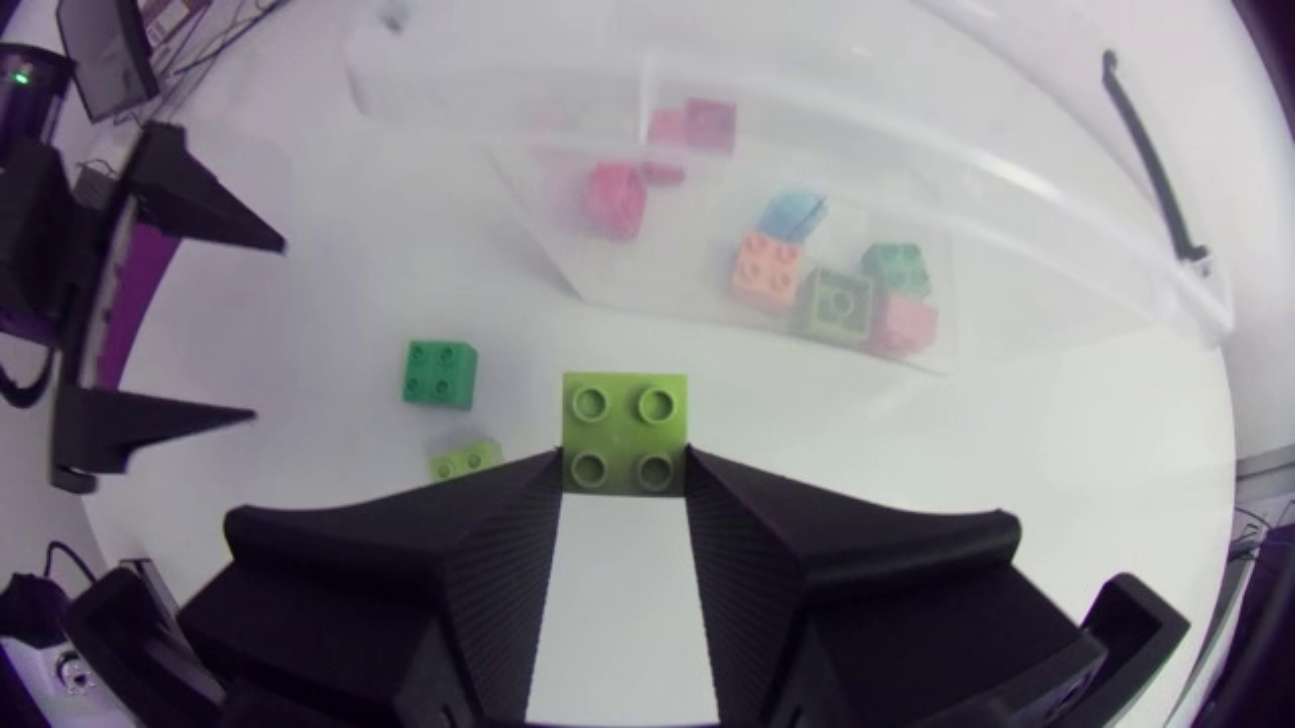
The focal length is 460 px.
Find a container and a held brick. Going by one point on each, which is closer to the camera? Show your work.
Container: pixel (972, 223), depth: about 7.5 cm
Held brick: pixel (626, 431), depth: about 10.6 cm
Compare the depths: 7.5 < 10.6
Answer: container
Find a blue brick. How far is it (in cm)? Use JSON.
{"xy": [792, 209], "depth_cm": 10.2}
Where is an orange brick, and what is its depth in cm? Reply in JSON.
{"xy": [763, 263], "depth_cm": 14.6}
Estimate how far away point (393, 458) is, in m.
0.216
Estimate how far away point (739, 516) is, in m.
0.064
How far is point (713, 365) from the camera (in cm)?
22.9
